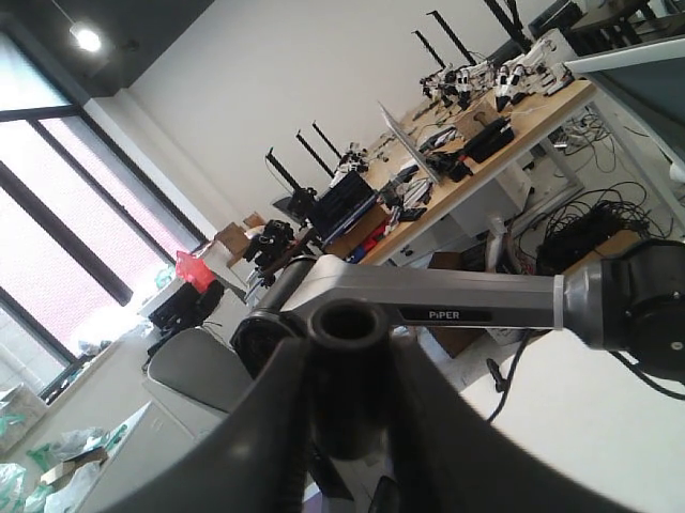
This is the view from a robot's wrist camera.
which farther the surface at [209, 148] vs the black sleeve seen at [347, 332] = The surface at [209, 148]
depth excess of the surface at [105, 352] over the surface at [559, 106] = 1.21 m
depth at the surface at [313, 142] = 5.43 m
